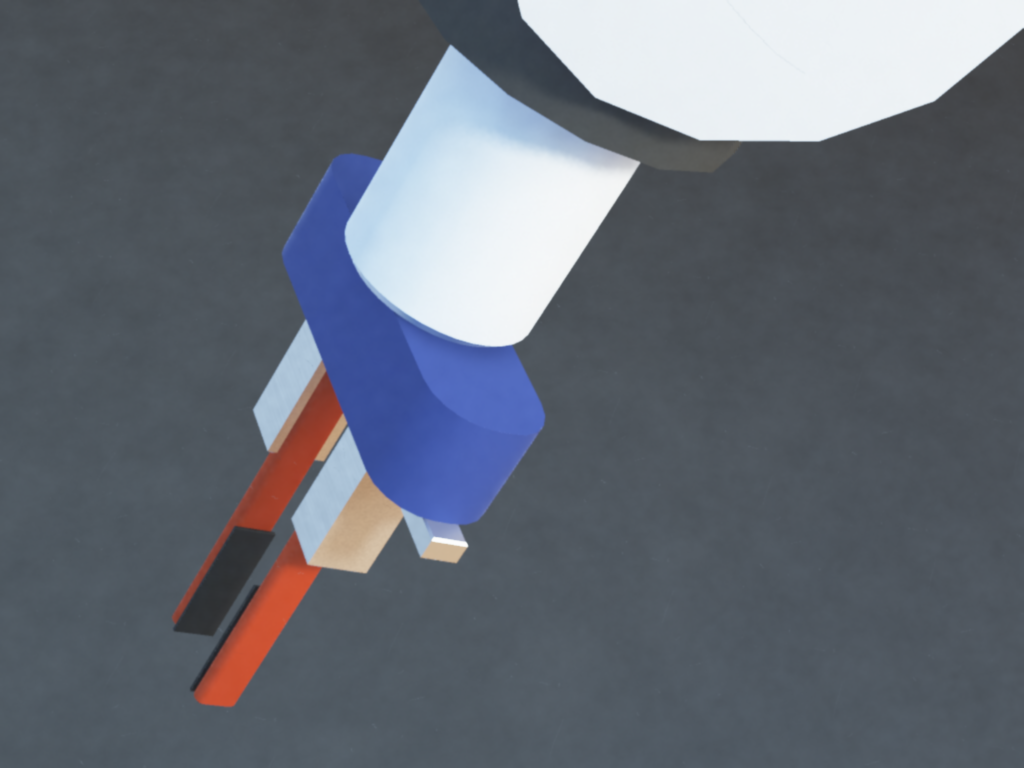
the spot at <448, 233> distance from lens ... 16.7 inches
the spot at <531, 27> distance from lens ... 14.6 inches
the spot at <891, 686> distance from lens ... 69.6 inches
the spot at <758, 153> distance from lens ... 89.5 inches
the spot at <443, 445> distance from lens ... 16.7 inches
